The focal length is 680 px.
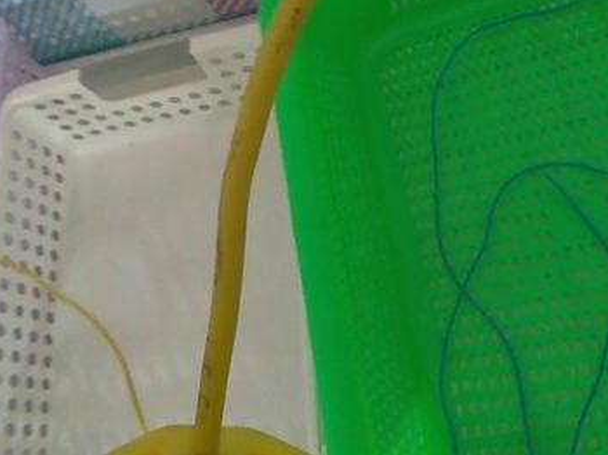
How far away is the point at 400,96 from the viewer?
440 mm

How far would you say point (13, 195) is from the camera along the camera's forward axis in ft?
1.420

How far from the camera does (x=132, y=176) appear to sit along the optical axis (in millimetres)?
486

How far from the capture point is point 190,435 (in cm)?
8.7

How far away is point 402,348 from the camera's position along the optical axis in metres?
0.381

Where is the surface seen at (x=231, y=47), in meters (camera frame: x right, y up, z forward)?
(-0.042, 0.105, 0.395)

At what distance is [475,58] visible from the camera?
433 millimetres

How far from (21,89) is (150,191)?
4.45 inches

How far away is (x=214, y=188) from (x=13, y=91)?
0.162 m

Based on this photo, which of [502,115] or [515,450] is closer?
[515,450]

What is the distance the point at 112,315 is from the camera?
0.460 meters

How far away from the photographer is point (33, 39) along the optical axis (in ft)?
1.765

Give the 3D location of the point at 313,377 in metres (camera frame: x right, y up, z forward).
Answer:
(0.003, -0.069, 0.321)

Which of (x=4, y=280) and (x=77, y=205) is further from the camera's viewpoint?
(x=77, y=205)

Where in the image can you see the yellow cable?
(242,191)

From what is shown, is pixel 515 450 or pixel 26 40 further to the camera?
pixel 26 40

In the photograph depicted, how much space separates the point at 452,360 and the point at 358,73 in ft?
0.605

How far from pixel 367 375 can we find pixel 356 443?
0.034m
